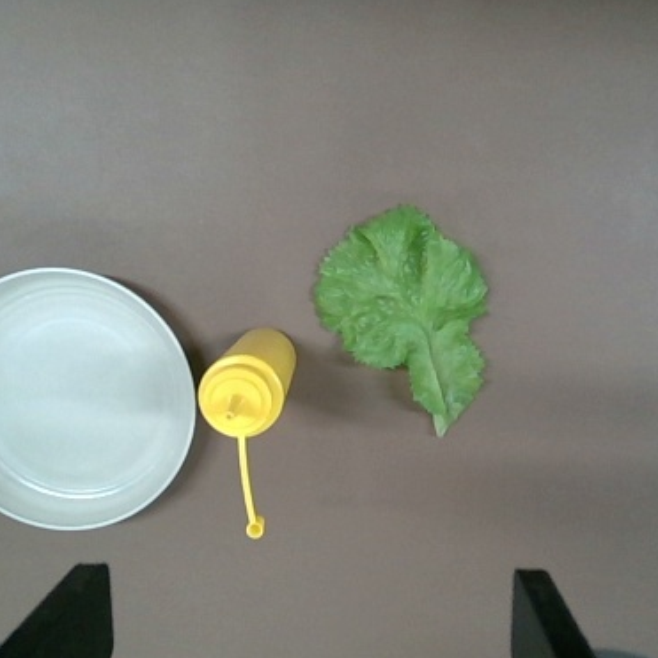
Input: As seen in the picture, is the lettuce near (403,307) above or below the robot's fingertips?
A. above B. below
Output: A
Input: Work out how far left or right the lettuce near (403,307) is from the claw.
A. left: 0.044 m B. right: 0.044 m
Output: B
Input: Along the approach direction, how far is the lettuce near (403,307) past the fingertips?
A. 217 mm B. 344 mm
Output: B
